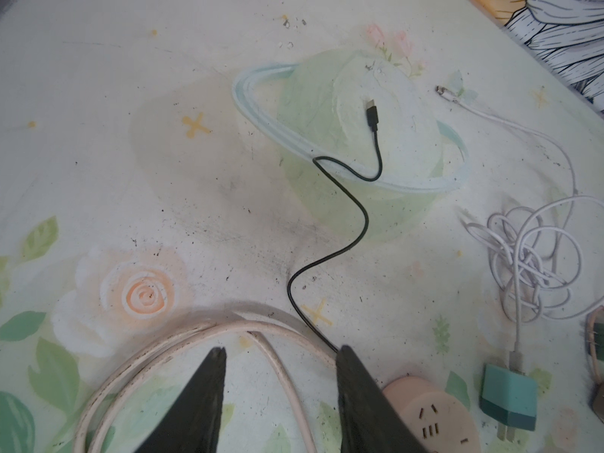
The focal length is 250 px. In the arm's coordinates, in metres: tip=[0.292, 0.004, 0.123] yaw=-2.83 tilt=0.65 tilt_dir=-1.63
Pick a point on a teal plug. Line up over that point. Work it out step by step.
Teal plug: pixel (508, 398)
Where the gripper would land: (245, 304)
Offset right in the picture: about 0.249 m
Offset up in the picture: about -0.092 m
Picture right, in the arm's axes = (cos(yaw), sin(yaw)) = (cos(-2.83), sin(-2.83)) = (-0.952, -0.307)
Picture up, in the arm's axes = (-sin(yaw), cos(yaw)) = (0.307, -0.952)
Move = offset right * picture right + offset up * picture up = 0.249 * (-0.952, -0.307) + (-0.092) * (0.307, -0.952) = (-0.265, 0.011) m
Goal = tip + move = (0.292, 0.004) + (-0.265, 0.011) = (0.027, 0.015) m
Distance to move = sqrt((-0.265)^2 + 0.011^2) = 0.265 m
Lined up before moving (within 0.02 m)? 0.265 >= 0.02, so no
